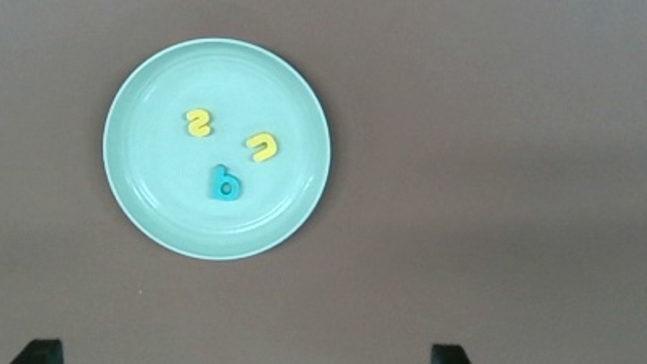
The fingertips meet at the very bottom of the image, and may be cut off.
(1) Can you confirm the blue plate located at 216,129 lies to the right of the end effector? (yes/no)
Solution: no
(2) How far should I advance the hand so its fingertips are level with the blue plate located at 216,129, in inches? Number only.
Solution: 15.7
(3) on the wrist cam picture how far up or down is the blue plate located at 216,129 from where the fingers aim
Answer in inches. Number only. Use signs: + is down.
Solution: -0.6
